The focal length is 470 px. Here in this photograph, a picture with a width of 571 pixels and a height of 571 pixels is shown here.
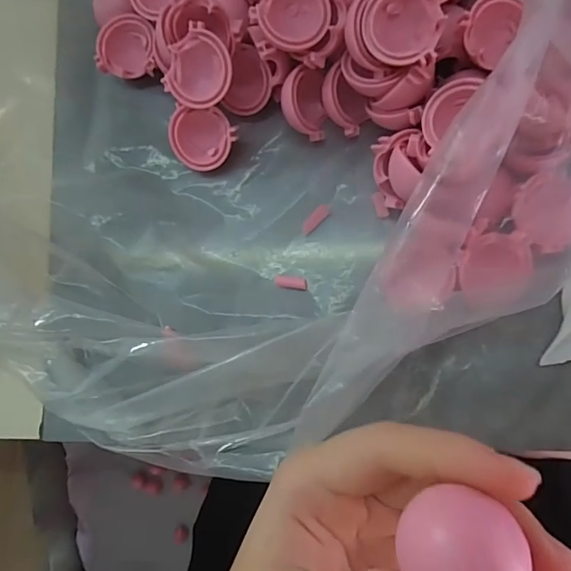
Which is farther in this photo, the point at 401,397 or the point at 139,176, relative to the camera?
the point at 139,176

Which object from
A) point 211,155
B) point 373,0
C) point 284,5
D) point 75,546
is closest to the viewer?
point 373,0

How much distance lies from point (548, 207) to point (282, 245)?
4.34 inches

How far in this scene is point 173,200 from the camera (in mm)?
223

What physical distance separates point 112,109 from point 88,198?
0.05 m

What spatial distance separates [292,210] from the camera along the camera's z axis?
21.9 cm

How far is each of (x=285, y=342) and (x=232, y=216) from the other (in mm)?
69

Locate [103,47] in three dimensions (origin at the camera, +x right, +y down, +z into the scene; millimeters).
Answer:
(-89, -115, 225)

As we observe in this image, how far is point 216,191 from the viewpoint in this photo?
223 millimetres

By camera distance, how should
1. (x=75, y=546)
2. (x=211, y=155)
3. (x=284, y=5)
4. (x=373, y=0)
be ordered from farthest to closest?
(x=75, y=546) > (x=211, y=155) > (x=284, y=5) > (x=373, y=0)

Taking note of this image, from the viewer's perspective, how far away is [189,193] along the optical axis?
22.5cm

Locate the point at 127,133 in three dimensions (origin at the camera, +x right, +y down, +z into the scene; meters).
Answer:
(-0.079, -0.076, 0.231)

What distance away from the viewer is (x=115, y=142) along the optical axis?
23.0 cm

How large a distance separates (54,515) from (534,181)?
3.303ft

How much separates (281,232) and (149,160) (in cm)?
7.5

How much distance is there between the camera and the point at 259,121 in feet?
0.74

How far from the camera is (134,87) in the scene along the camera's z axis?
9.34 inches

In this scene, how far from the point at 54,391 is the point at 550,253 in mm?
221

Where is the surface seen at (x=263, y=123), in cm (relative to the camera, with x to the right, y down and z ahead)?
(-1.1, -7.8, 22.6)

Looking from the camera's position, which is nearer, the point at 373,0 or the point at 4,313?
the point at 373,0

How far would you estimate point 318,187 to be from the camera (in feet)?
0.72

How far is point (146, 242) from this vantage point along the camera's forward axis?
212mm

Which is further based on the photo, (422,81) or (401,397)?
(401,397)
